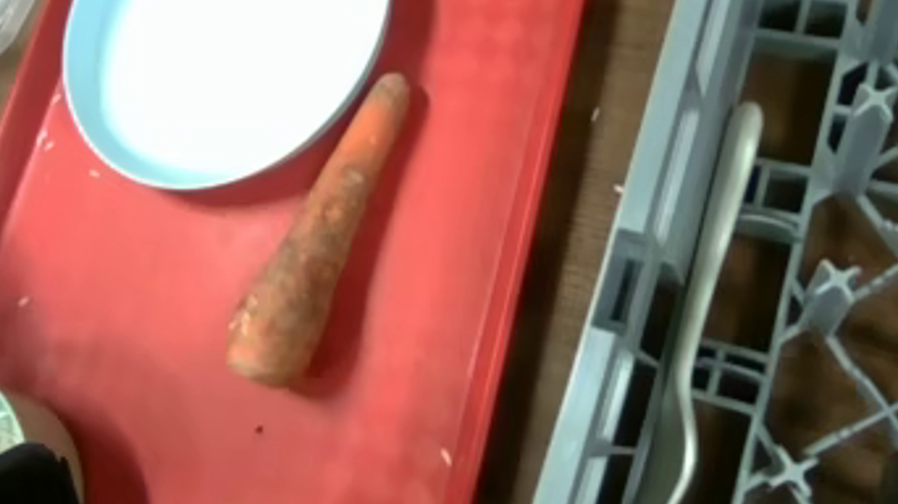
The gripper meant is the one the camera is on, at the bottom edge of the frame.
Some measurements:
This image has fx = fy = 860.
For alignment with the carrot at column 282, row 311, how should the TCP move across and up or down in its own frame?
left 7.7 cm, down 12.1 cm
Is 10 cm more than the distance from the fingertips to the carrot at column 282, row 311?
no
